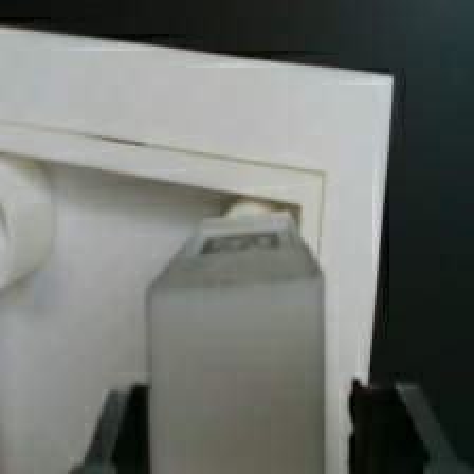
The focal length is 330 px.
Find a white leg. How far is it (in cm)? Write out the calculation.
Pixel: (240, 339)
Opposite edges: (149, 342), (322, 342)
Span in pixels = 322 - 149 = 173 px
Actual span ≈ 3.7 cm
Distance from the camera = focal length · actual span / span in pixels = 330 · 3.7 / 173 = 7.1 cm
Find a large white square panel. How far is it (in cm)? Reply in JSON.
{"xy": [128, 276], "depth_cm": 16.3}
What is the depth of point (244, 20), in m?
0.14
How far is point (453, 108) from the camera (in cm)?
13.8
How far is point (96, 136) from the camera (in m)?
0.13
